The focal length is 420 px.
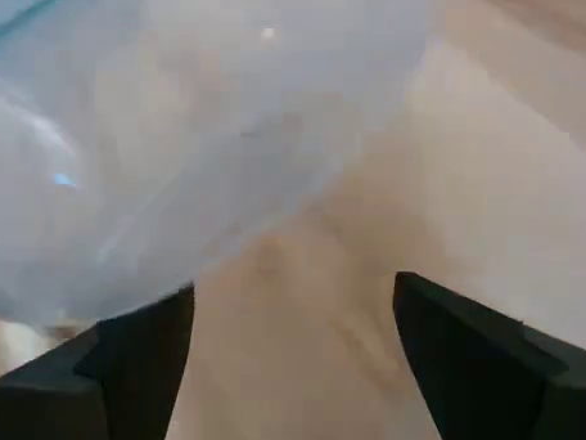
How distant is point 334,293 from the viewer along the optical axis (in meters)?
0.125

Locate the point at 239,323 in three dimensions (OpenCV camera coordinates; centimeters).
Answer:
(-1.7, 3.3, 13.3)

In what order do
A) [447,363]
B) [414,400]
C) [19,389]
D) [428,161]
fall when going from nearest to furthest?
[19,389]
[447,363]
[414,400]
[428,161]

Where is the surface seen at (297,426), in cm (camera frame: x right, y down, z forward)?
(0.1, 5.7, 11.4)

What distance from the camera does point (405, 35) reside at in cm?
15.5

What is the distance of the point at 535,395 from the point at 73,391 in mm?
64

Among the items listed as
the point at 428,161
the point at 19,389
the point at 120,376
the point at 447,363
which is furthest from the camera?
the point at 428,161

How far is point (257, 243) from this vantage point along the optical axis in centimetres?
14.2

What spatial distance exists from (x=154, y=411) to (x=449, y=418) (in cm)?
5.8

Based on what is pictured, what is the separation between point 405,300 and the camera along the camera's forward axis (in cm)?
10.2

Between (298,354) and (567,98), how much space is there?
0.343ft

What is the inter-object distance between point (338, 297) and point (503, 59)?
0.293 ft

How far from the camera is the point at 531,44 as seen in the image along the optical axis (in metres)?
0.132

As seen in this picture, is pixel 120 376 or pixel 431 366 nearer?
pixel 120 376

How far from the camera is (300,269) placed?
132mm

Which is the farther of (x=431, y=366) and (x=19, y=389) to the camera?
(x=431, y=366)

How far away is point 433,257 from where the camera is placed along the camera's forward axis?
4.67 inches

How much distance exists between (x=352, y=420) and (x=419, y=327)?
3.4 cm

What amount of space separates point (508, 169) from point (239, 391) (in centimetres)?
10.0

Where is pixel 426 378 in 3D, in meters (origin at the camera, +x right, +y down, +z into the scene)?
(0.029, 0.035, 0.094)

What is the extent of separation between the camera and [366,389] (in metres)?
0.112

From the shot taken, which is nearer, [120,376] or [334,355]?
[120,376]

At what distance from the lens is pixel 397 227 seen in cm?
12.6
